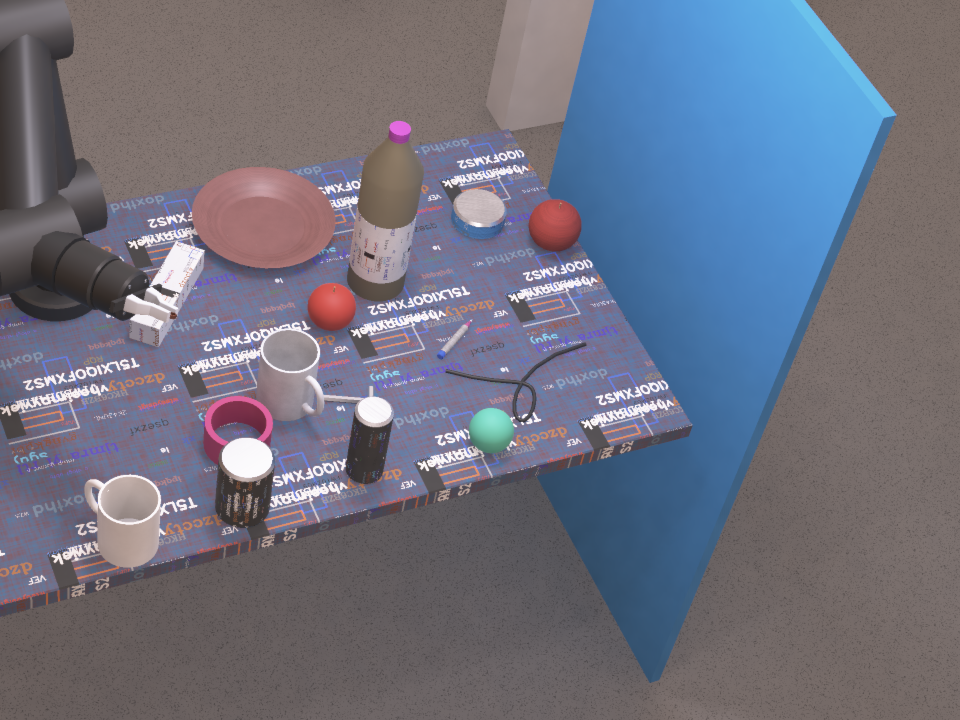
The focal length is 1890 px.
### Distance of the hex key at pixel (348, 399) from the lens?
Approx. 2.71m.

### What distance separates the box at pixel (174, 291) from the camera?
Approx. 2.75m.

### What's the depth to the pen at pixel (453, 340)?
Approx. 2.81m.

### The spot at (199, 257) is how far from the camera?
Approx. 2.80m.

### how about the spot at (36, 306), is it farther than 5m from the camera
No.

